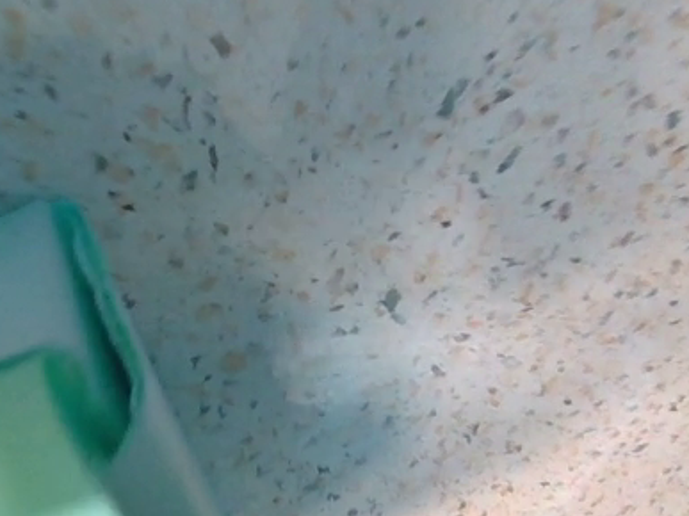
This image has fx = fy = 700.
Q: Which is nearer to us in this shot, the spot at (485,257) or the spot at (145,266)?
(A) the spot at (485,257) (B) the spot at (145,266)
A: B
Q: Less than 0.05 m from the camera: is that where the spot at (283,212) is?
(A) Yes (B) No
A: B
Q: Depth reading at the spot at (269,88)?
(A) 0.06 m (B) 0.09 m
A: B
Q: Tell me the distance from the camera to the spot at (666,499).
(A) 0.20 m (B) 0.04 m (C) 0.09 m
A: A
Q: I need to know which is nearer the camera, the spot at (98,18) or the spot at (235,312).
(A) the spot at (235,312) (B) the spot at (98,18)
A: B
